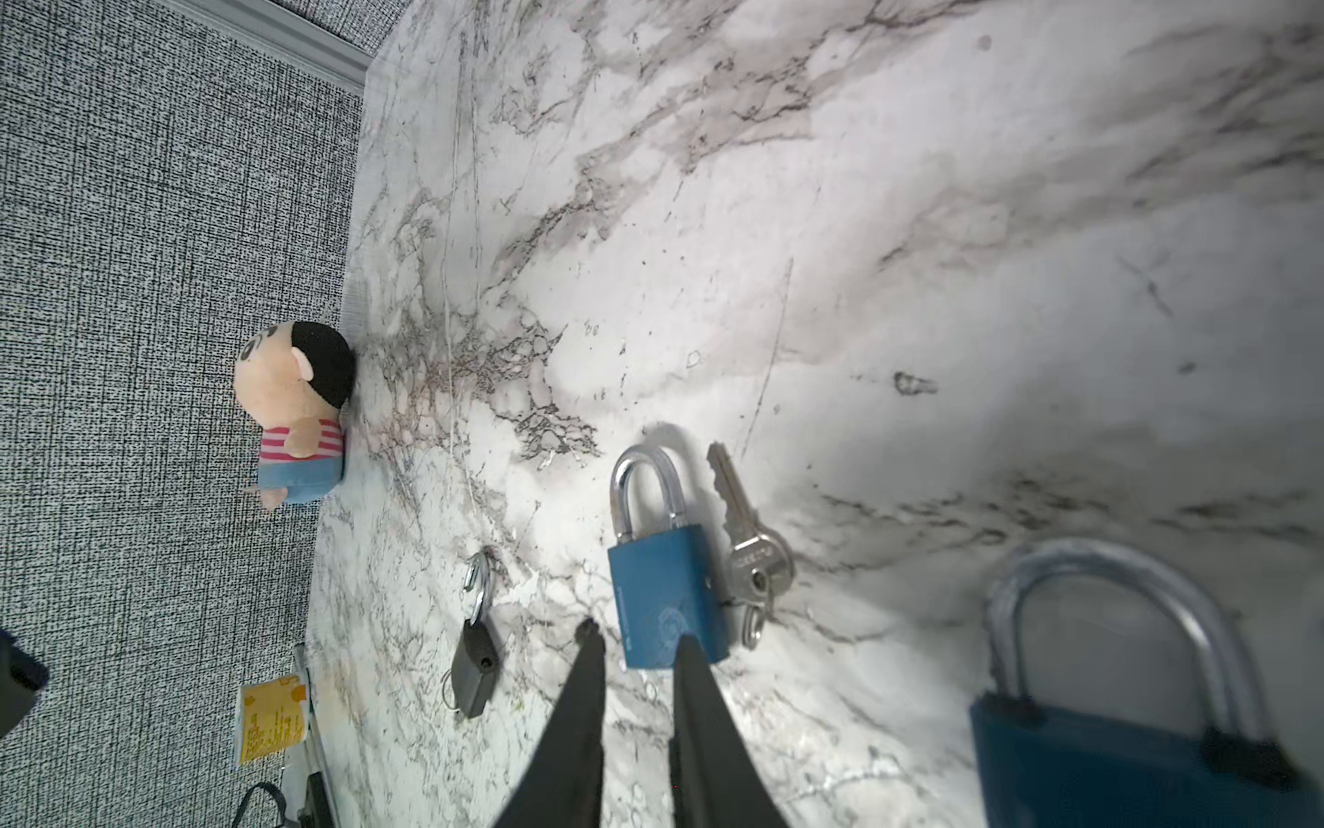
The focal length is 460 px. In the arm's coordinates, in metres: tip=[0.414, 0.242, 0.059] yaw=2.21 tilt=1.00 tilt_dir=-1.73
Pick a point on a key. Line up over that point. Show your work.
Key: pixel (749, 544)
Where the gripper would land: (760, 617)
Gap right in the picture: about -0.001 m
Gap up in the picture: about 0.018 m
Picture right, in the arm's axes = (cos(yaw), sin(yaw)) = (cos(2.21), sin(2.21)) = (-0.597, 0.803)
Picture up, in the arm's axes = (-sin(yaw), cos(yaw)) = (-0.803, -0.597)
Move = gap right * picture right + gap up * picture up = -0.001 * (-0.597, 0.803) + 0.018 * (-0.803, -0.597) = (-0.014, -0.012) m
New position = tip + move = (0.414, 0.242) + (-0.014, -0.012) = (0.400, 0.230) m
Length of the move = sqrt((-0.014)^2 + (-0.012)^2) = 0.018 m
Already lined up (within 0.02 m)? 0.018 < 0.02, so yes
